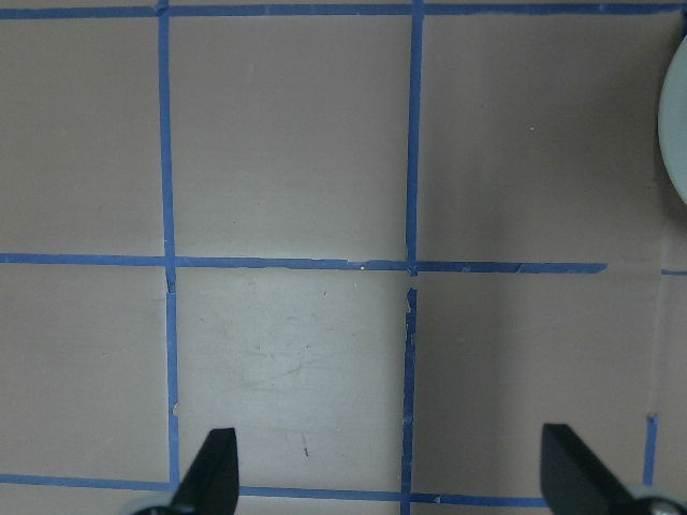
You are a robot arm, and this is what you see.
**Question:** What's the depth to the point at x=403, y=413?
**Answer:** approx. 502 mm

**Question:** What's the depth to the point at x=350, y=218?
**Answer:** approx. 484 mm

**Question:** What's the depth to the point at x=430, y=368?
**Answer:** approx. 496 mm

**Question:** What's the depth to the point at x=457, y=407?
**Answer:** approx. 499 mm

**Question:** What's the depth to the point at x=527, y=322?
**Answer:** approx. 486 mm

